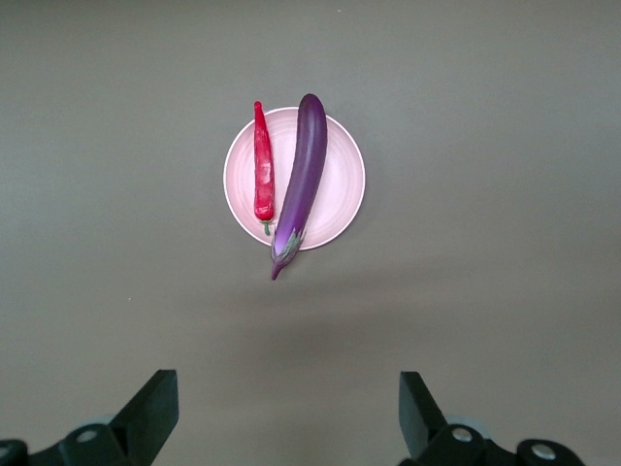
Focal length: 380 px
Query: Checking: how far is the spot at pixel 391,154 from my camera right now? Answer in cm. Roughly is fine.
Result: 54cm.
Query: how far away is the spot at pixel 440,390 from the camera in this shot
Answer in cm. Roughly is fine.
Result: 57cm.
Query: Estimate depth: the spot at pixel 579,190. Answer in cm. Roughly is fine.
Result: 54cm.
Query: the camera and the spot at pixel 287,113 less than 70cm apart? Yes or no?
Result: Yes.
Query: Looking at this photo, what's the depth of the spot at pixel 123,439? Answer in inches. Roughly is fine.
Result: 4in.
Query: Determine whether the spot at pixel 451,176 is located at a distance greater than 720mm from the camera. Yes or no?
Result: No.
